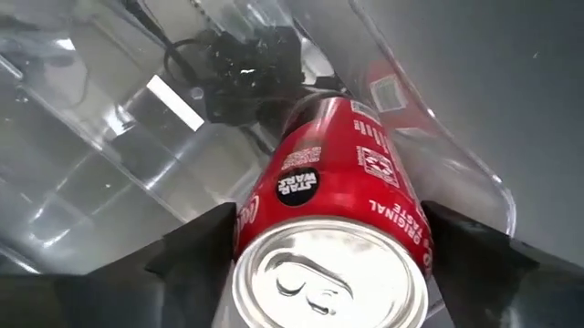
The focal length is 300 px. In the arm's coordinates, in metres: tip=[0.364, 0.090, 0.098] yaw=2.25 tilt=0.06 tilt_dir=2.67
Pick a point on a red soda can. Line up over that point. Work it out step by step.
Red soda can: pixel (333, 238)
Spot straight below the gripper: (324, 215)
Error right in the image ≈ -0.002 m
Error up in the image ≈ 0.009 m (measured in the arm's xy plane; from this camera angle, the point appears below the landing spot)
Image right, in the arm's axes = (cos(yaw), sin(yaw)) = (cos(2.25), sin(2.25)) = (-0.628, 0.778)
Image up, in the arm's axes = (-sin(yaw), cos(yaw)) = (-0.778, -0.628)
Move = error right × image right + error up × image up = -0.002 × (-0.628, 0.778) + 0.009 × (-0.778, -0.628) = (-0.006, -0.007) m
Target = tip + move = (0.364, 0.090) + (-0.006, -0.007) = (0.358, 0.083) m
Length of the move = √((-0.006)² + (-0.007)²) = 0.009 m
Lined up already (within 0.02 m)? 0.009 < 0.02, so yes
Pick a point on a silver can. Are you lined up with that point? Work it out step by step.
Silver can: pixel (327, 274)
Spot straight below the gripper: (324, 215)
Error right in the image ≈ -0.003 m
Error up in the image ≈ -0.004 m
Image right, in the arm's axes = (cos(yaw), sin(yaw)) = (cos(2.25), sin(2.25)) = (-0.628, 0.778)
Image up, in the arm's axes = (-sin(yaw), cos(yaw)) = (-0.778, -0.628)
Move = error right × image right + error up × image up = -0.003 × (-0.628, 0.778) + (-0.004) × (-0.778, -0.628) = (0.005, 0.000) m
Target = tip + move = (0.364, 0.090) + (0.005, 0.000) = (0.369, 0.090) m
Length of the move = √(0.005² + 0.000²) = 0.005 m
Lined up (within 0.02 m)? 0.005 < 0.02, so yes
